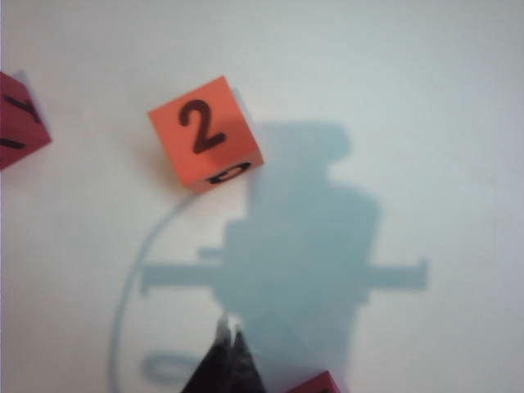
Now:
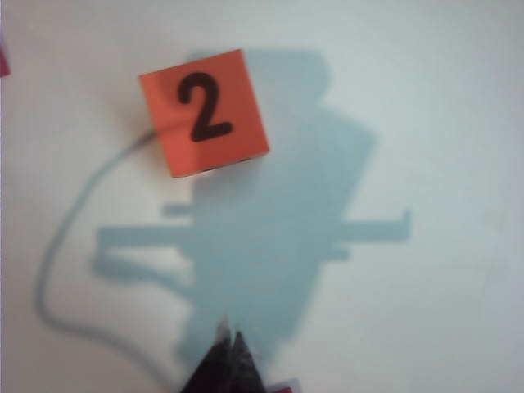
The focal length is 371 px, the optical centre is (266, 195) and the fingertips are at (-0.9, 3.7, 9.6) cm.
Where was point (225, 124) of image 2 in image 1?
[219, 135]
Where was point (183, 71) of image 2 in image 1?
[181, 101]
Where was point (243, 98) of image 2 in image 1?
[230, 112]
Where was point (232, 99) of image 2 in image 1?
[222, 115]
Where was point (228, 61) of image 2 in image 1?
[215, 87]
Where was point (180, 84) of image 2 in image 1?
[180, 112]
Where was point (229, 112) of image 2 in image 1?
[221, 125]
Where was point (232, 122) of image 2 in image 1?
[225, 132]
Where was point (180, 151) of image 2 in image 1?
[186, 163]
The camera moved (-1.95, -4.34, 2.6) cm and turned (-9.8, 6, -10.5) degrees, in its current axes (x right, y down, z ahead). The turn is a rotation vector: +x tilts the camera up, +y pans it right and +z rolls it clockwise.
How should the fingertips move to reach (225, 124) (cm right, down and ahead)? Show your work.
Match in image 1: (219, 135)
Lens distortion: small
Corrected for the turn = (219, 135) rotated by (9.8, -6, 10.5) degrees = (194, 54)
Shift in y = 54 − 124 = -70 px
Pixels from centre = 54 − 195 = -141 px
Depth = (focal length × move down − pixels from centre × move ahead) / shift = (371 × (-4.34) − (-141) × 2.6) / (-70) = (-1610.14 − (-366.6)) / (-70) = -1243.54 / (-70) = 17.8 cm
Right of the camera = (x − centre x) × depth / focal length = (225 − 266) × 17.8 / 371 = -2.0 cm
Down from the camera = (y − centre y) × depth / focal length = (124 − 195) × 17.8 / 371 = -3.4 cm
From the fingertips = (right, down, depth) − fingertips = (-2.0, -3.4, 17.8) − (-0.9, 3.7, 9.6) = (-1.1, -7.1, 8.2) cm
Would the fingertips close on that exact spot? no
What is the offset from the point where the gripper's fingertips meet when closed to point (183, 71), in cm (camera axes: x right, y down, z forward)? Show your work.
Match in image 1: (181, 101)
Lens distortion: small
Corrected for the turn = (181, 101) rotated by (9.8, -6, 10.5) degrees = (159, 7)
Shift in y = 7 − 71 = -64 px
Pixels from centre = 7 − 195 = -188 px
Depth = (focal length × move down − pixels from centre × move ahead) / shift = (371 × (-4.34) − (-188) × 2.6) / (-64) = (-1610.14 − (-488.8)) / (-64) = -1121.34 / (-64) = 17.5 cm
Right of the camera = (x − centre x) × depth / focal length = (183 − 266) × 17.5 / 371 = -3.9 cm
Down from the camera = (y − centre y) × depth / focal length = (71 − 195) × 17.5 / 371 = -5.8 cm
From the fingertips = (right, down, depth) − fingertips = (-3.9, -5.8, 17.5) − (-0.9, 3.7, 9.6) = (-3.0, -9.5, 7.9) cm
Would the fingertips close on that exact spot? no
